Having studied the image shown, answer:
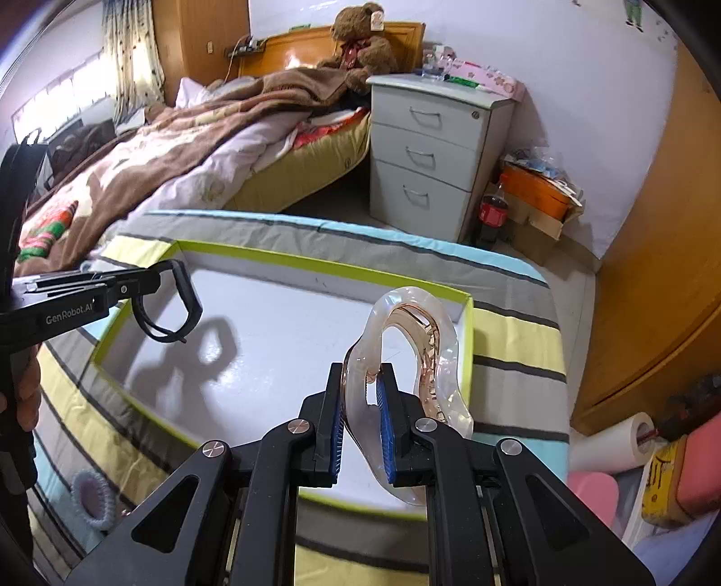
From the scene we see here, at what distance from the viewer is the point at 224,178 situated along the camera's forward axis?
54.3 cm

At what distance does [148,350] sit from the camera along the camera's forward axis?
0.190 metres

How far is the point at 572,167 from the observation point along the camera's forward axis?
772 millimetres

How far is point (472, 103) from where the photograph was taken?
555mm

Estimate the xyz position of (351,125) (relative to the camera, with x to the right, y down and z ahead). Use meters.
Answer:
(-0.023, -0.602, 0.803)

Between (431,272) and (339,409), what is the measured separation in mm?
183

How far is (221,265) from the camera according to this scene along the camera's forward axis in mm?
238

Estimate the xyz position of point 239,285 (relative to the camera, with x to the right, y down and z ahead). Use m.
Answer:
(-0.107, -0.016, 0.234)

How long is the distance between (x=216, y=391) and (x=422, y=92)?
849mm

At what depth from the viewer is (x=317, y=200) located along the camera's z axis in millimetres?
1152

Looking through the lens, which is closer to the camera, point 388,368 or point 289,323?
point 388,368

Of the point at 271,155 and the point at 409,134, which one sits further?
the point at 409,134

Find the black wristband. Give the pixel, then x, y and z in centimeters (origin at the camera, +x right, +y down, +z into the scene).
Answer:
(169,311), at (-17.6, 0.8, 21.6)

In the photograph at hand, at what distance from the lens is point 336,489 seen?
0.140 metres

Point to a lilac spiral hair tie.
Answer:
(93, 498)

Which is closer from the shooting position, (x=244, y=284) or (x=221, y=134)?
(x=244, y=284)

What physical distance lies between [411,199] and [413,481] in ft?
3.196

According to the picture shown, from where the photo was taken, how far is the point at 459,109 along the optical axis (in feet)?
1.932

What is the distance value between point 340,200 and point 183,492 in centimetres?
122.4
